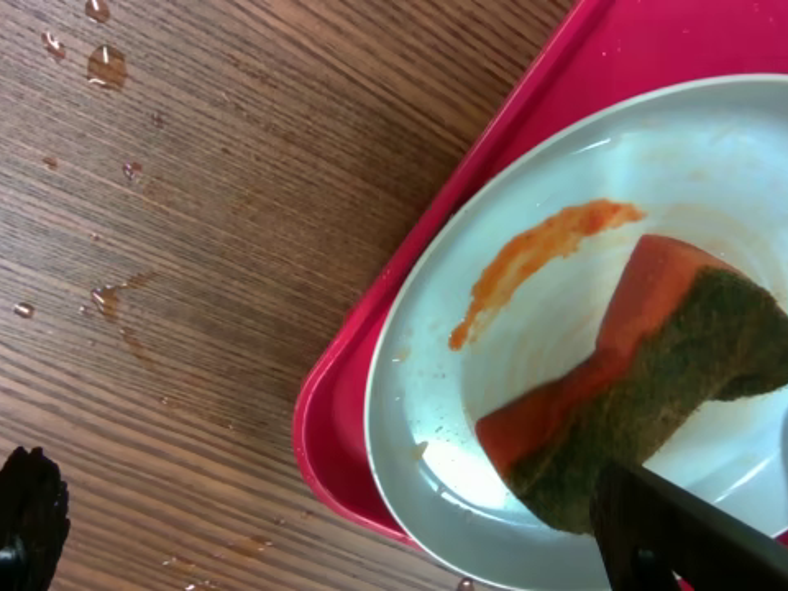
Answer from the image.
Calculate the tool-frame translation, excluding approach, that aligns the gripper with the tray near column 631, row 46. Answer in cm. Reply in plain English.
The sideways and vertical offset from the gripper's axis to the tray near column 631, row 46 is 8.2 centimetres right and 7.0 centimetres up.
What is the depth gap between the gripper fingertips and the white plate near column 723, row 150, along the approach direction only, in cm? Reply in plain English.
Ignoring sideways offset, the white plate near column 723, row 150 is ahead of the fingertips along the tool axis by 8.5 centimetres.
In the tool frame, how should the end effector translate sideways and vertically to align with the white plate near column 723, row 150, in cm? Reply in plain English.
In the gripper's own frame, pointing the fingers straight at the white plate near column 723, row 150 calls for a shift of 11.5 centimetres right and 4.3 centimetres up.
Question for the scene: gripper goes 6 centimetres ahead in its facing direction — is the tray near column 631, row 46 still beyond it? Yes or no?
Yes.
